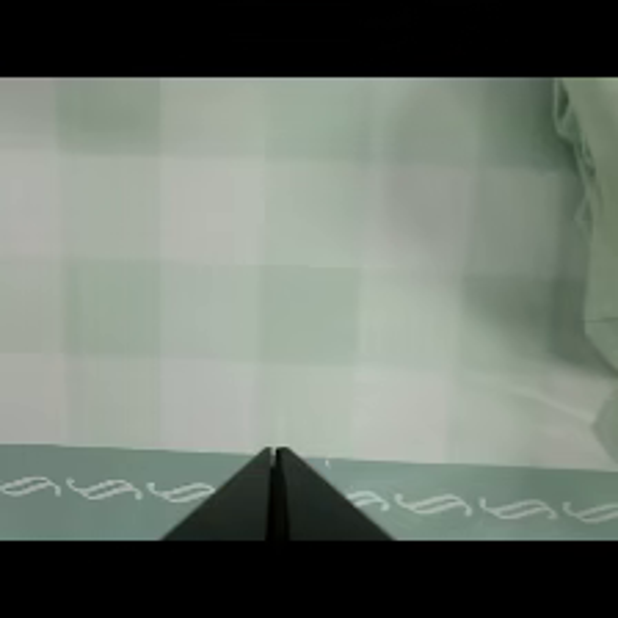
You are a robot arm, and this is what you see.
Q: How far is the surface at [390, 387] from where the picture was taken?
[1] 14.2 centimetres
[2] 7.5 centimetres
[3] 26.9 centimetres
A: 3
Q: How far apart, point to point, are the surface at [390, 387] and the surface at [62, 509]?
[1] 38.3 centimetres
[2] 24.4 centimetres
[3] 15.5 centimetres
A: 3
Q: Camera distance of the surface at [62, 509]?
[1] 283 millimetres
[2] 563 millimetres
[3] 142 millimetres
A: 1
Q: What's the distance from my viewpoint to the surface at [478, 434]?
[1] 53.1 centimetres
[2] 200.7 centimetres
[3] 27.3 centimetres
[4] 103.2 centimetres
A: 3
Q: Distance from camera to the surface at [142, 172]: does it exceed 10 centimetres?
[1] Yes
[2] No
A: 1
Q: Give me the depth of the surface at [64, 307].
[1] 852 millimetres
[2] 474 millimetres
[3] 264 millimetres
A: 3
